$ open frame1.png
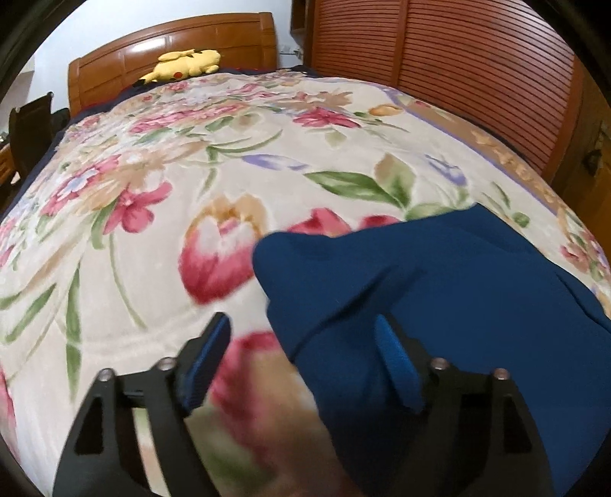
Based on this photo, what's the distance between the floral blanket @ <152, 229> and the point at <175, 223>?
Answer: 2.6 cm
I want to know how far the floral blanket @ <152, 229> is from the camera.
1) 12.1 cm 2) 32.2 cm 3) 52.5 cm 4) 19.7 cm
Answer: 4)
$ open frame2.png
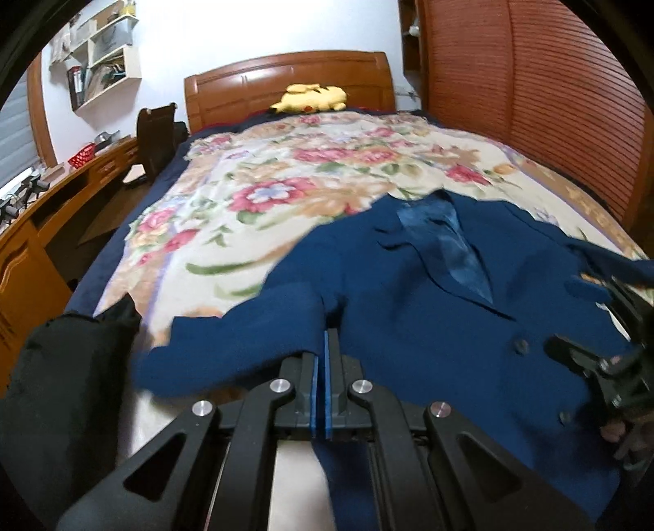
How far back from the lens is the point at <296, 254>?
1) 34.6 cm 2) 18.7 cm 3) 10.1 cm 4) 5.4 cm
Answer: 1)
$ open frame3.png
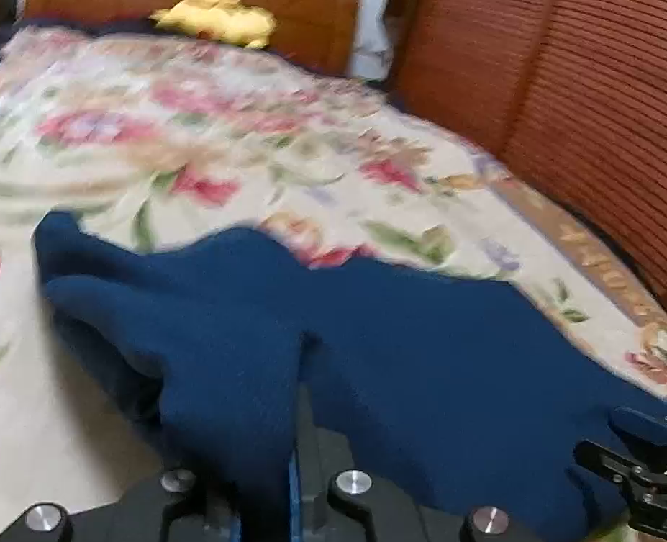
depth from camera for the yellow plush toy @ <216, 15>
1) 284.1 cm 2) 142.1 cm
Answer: 2)
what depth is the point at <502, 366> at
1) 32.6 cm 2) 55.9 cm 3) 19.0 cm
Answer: 1)
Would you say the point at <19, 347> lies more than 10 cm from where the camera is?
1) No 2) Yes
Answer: 2)
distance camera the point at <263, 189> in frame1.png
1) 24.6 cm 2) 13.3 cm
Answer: 1)
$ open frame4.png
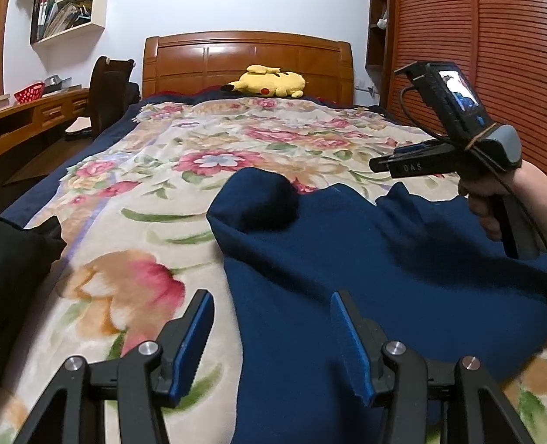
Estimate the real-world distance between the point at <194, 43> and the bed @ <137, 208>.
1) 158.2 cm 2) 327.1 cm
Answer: 1)
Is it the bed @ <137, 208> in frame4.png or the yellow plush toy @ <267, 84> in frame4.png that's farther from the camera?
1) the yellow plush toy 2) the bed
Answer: 1)
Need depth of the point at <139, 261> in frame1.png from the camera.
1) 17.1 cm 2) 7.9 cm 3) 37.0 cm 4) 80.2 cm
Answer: 1)
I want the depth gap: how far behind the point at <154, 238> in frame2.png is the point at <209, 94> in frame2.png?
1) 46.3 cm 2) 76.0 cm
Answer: 2)
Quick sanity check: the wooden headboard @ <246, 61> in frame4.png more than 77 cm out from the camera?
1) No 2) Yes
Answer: 2)
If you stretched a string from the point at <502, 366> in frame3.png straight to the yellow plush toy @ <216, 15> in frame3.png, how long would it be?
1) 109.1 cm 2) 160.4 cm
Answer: 2)
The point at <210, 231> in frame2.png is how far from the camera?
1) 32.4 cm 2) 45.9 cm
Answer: 2)
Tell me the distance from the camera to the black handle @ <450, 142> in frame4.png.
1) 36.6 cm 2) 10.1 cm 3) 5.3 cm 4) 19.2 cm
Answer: 4)
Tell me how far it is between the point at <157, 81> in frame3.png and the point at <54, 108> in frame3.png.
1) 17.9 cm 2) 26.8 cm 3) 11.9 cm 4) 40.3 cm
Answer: 4)
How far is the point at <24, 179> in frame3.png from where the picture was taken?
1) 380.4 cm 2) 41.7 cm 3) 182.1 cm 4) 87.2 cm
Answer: 2)
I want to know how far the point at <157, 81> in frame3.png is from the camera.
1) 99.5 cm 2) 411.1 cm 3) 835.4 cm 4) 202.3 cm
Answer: 1)
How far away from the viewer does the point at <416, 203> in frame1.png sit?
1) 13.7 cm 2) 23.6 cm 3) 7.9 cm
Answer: 2)
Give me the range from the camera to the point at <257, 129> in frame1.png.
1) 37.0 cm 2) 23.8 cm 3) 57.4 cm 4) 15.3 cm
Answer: 1)
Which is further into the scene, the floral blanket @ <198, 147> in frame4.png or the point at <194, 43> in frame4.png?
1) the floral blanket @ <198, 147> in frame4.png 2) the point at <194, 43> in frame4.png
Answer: 2)
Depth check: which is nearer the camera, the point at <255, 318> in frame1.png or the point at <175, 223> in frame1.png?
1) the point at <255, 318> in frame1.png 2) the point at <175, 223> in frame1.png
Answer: 1)
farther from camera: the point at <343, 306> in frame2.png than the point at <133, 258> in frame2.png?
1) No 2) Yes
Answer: 1)
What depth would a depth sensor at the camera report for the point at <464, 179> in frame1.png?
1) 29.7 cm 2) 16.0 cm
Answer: 1)
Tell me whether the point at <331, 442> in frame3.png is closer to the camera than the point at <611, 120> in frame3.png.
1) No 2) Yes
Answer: 2)
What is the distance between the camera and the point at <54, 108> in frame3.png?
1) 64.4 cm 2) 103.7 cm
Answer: 1)
